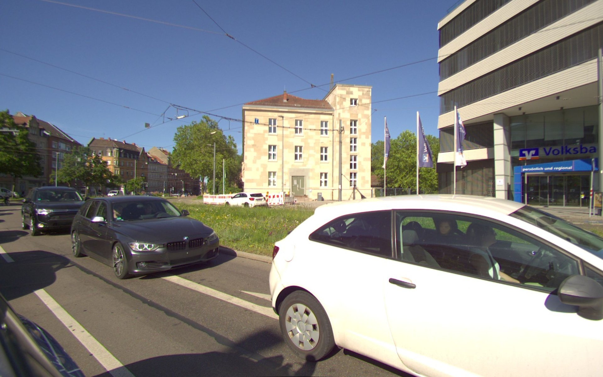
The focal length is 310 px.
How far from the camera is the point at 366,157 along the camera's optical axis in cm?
4293

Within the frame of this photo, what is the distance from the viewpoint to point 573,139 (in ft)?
86.3

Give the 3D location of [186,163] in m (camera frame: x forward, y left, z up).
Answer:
(60.00, 21.16, 4.53)

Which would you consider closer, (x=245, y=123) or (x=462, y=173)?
(x=462, y=173)

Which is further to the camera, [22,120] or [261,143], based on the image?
[22,120]

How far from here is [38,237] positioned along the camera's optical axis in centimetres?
1064

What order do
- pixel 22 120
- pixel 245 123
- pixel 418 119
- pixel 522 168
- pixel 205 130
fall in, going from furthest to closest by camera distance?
1. pixel 22 120
2. pixel 205 130
3. pixel 245 123
4. pixel 522 168
5. pixel 418 119

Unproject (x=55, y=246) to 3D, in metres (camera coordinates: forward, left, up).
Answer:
(8.65, 6.66, -1.60)

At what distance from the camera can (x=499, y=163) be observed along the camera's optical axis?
2842 cm

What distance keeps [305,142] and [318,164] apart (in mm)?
3504

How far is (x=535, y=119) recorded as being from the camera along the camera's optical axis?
28418 mm

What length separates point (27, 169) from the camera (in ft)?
151

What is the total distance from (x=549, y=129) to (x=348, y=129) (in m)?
21.6

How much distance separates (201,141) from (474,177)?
51.3 m

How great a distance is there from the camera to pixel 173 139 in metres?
64.5

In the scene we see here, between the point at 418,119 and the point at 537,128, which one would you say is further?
the point at 537,128

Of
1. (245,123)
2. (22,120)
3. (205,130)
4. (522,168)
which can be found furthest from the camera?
(22,120)

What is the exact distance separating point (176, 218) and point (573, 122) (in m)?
33.4

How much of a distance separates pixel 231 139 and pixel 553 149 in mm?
56370

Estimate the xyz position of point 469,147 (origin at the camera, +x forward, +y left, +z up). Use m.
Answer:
(32.49, -17.86, 4.00)

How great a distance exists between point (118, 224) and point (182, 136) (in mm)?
63739

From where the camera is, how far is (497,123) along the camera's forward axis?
28358 mm

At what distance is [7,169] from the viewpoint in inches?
1811
